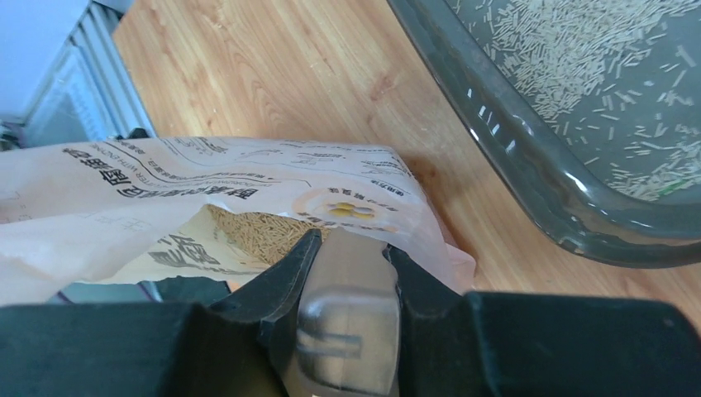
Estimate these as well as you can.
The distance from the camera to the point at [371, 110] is 33.1 cm.
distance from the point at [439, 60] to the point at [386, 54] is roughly 11.4 cm
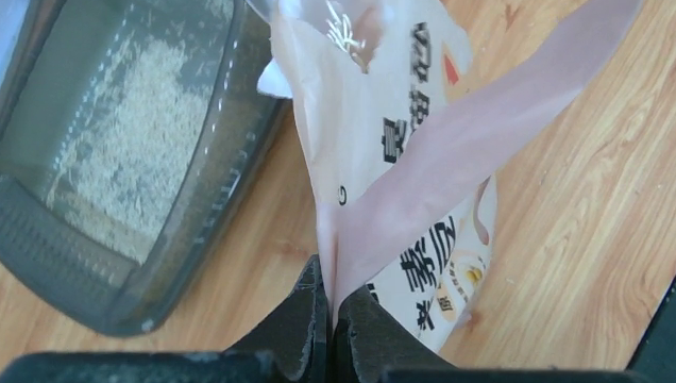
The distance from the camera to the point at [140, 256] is 46.2 cm.
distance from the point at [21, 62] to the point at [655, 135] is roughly 55.9 cm
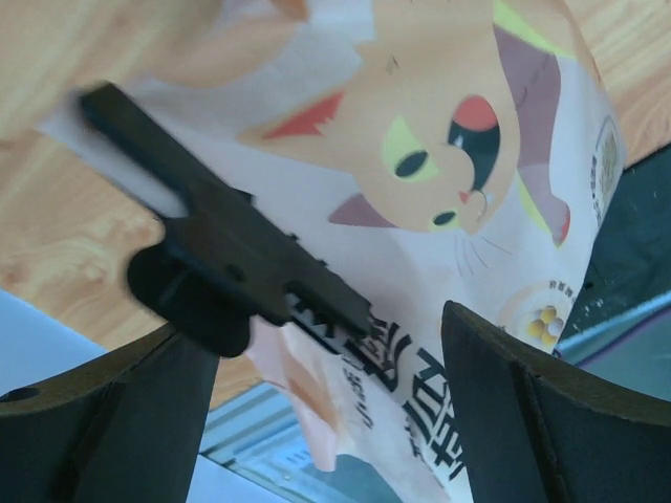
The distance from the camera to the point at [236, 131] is 13.3 cm.
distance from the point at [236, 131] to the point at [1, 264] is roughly 28.8 cm
